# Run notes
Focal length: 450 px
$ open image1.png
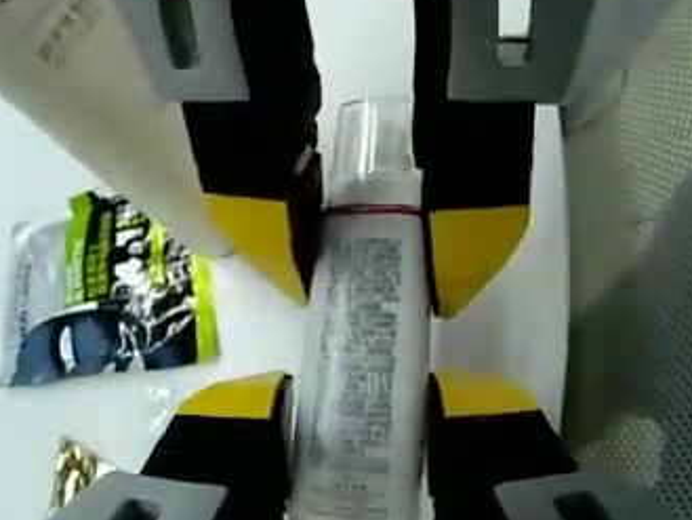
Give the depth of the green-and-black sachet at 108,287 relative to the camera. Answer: roughly 21.6 cm
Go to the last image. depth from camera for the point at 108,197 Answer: roughly 23.9 cm
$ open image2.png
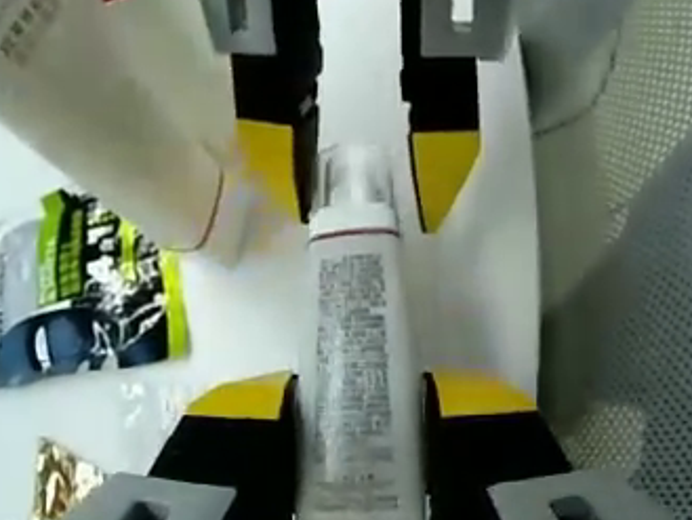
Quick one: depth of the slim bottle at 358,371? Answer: roughly 10.4 cm
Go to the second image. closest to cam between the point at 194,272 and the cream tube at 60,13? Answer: the cream tube at 60,13
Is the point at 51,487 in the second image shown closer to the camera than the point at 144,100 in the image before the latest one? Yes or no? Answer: no
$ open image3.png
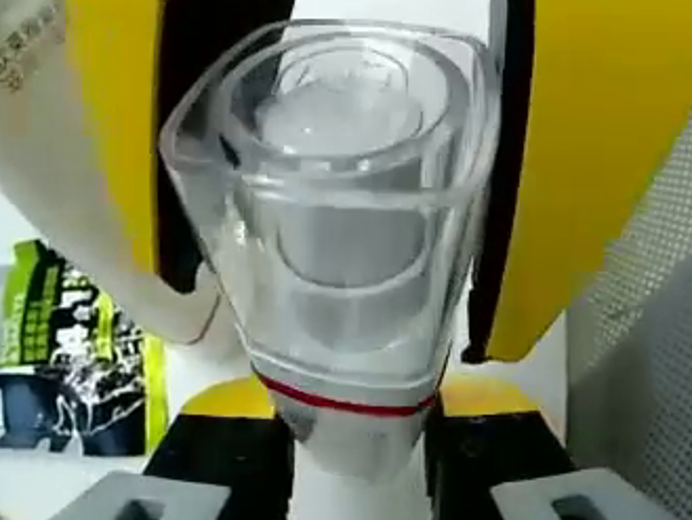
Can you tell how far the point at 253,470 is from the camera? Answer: roughly 7.4 cm
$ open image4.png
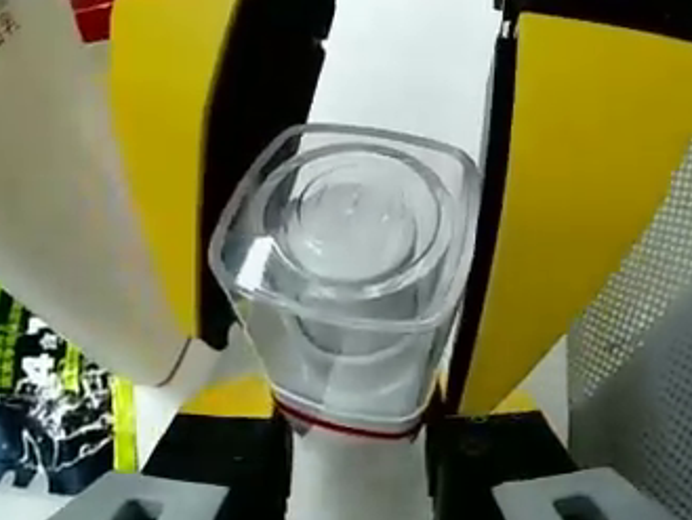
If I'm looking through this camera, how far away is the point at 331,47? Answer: roughly 28.2 cm
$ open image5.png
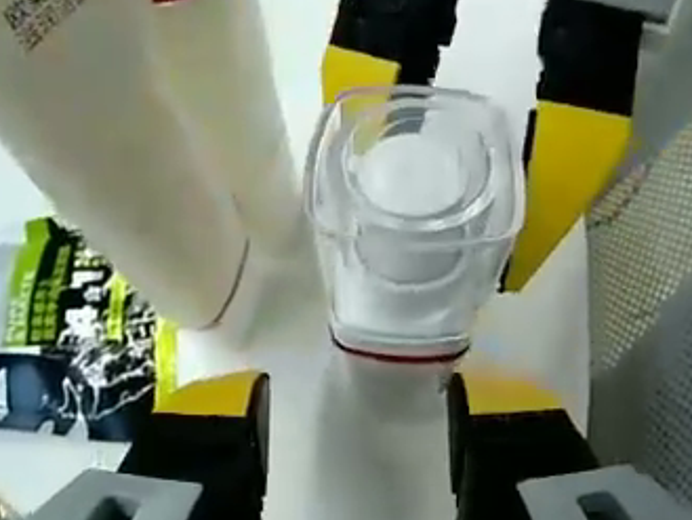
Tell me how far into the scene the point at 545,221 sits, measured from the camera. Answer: roughly 9.0 cm
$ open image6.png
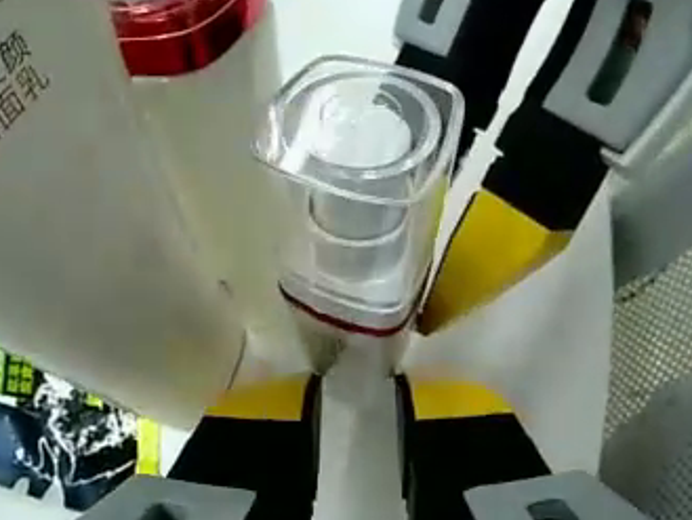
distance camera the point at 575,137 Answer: roughly 8.2 cm
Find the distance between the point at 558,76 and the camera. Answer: roughly 8.2 cm
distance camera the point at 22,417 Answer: roughly 14.4 cm
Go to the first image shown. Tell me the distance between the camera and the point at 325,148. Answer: roughly 22.3 cm
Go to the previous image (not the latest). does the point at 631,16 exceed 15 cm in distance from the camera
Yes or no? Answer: no
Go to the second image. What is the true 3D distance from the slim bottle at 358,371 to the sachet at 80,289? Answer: roughly 17.7 cm
